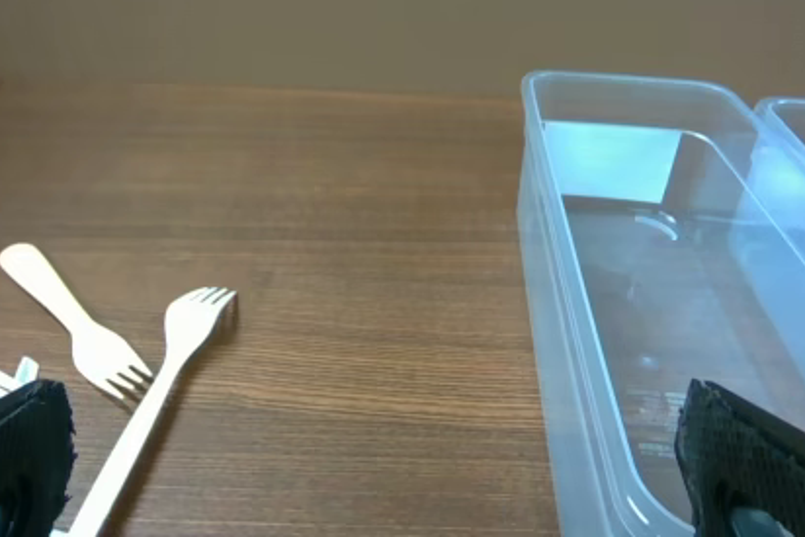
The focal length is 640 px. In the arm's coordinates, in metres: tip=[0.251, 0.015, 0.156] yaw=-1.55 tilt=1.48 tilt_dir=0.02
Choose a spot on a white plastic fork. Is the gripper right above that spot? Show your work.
White plastic fork: at (192, 313)
Spot straight below the gripper: below the image
Offset right in the image ≈ -0.094 m
Offset up in the image ≈ 0.186 m
Image right, in the arm's axes = (cos(yaw), sin(yaw)) = (cos(-1.55), sin(-1.55)) = (0.021, -1.000)
Image up, in the arm's axes = (-sin(yaw), cos(yaw)) = (1.000, 0.021)
Move = offset right × image right + offset up × image up = -0.094 × (0.021, -1.000) + 0.186 × (1.000, 0.021) = (0.184, 0.098) m
Goal = tip + move = (0.251, 0.015) + (0.184, 0.098) = (0.435, 0.113) m
Length of the move = √(0.184² + 0.098²) = 0.208 m
Lined up (within 0.02 m)? 0.208 ≥ 0.02, so no
